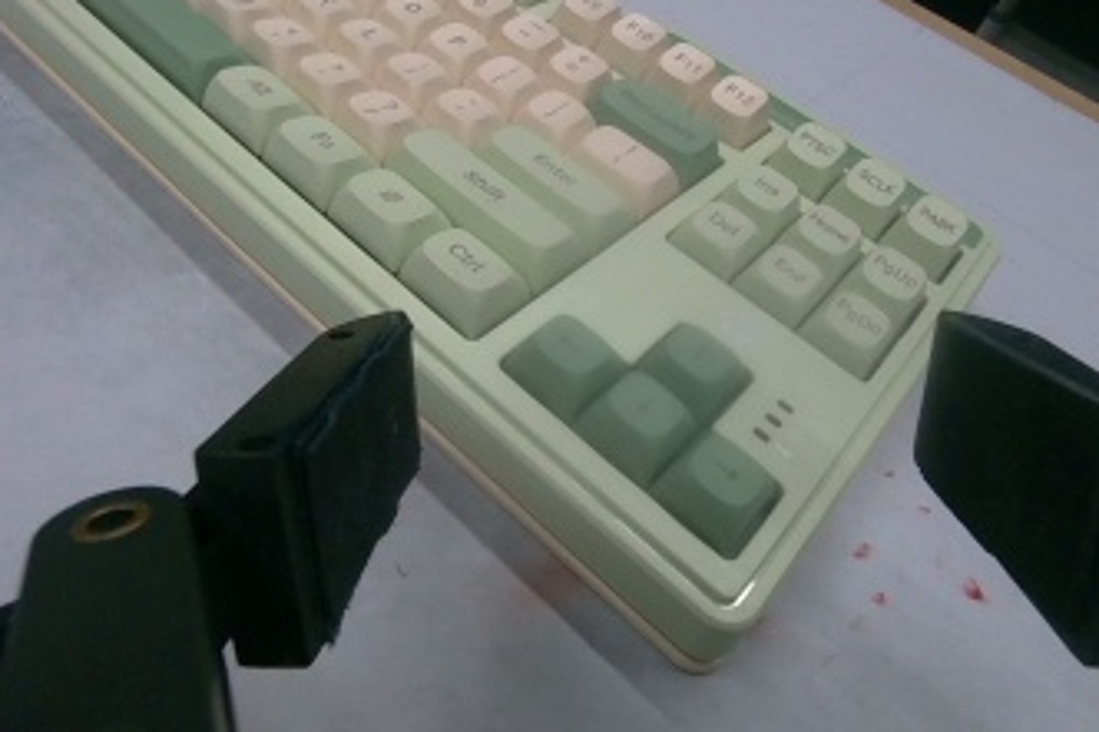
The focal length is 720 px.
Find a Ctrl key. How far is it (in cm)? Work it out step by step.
Location: (458, 276)
Endpoints: (423, 241), (500, 319)
Size in pixels = √((500 - 423)² + (319 - 241)²) = 110 px
Actual size ≈ 2.3 cm
Distance from the camera = focal length × actual size / size in pixels = 720 × 2.3 / 110 = 15.1 cm
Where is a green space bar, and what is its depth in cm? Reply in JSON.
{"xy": [140, 11], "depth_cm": 17.7}
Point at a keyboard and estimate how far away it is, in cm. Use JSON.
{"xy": [478, 157], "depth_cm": 17.6}
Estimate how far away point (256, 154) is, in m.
0.165
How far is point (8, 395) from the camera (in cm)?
13.4
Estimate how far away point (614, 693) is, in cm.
12.8
